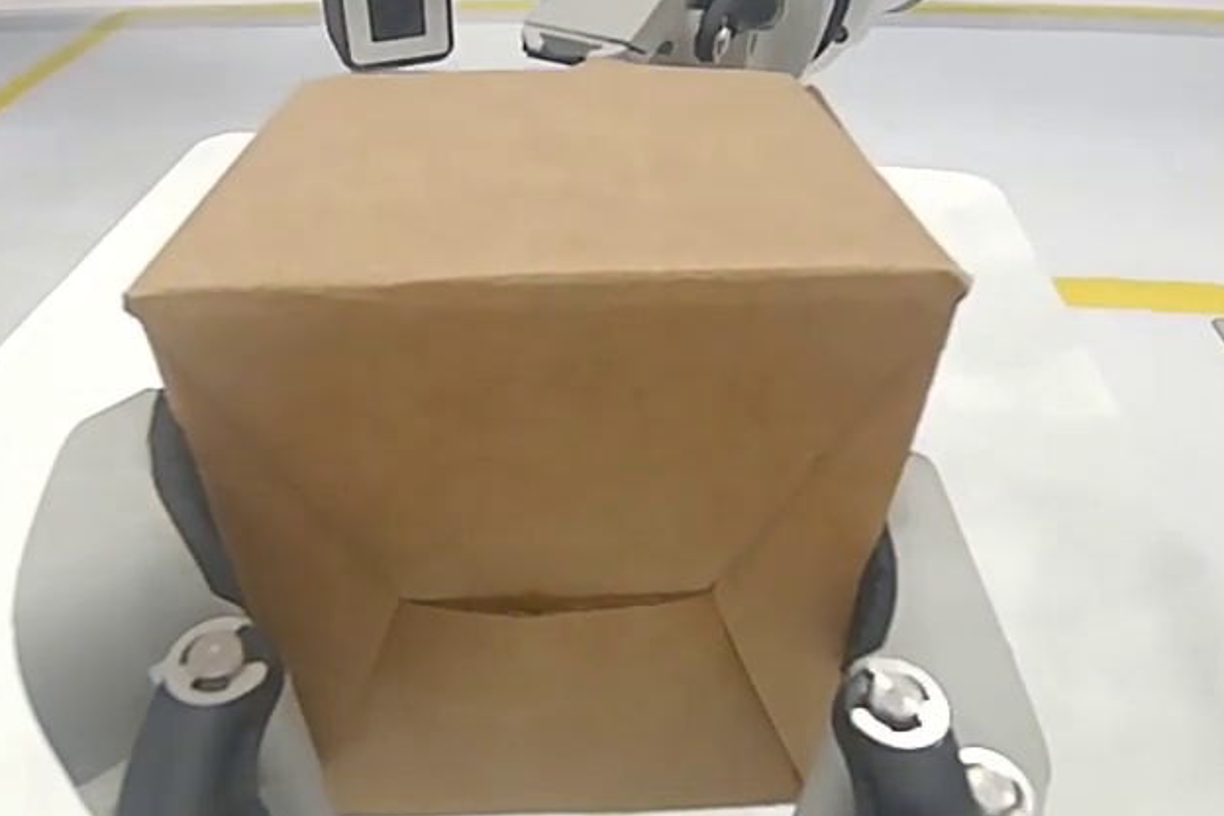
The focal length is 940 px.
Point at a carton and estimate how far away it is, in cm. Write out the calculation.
Pixel: (540, 336)
Opposite edges: (191, 450), (915, 428)
Size in the image = √((915 − 191)² + (450 − 428)²) = 724 px
Real size ≈ 7.6 cm
Depth = focal length × real size / size in the image = 940 × 7.6 / 724 = 9.9 cm
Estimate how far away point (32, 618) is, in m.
0.092
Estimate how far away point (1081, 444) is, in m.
0.449
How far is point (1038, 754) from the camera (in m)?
0.089
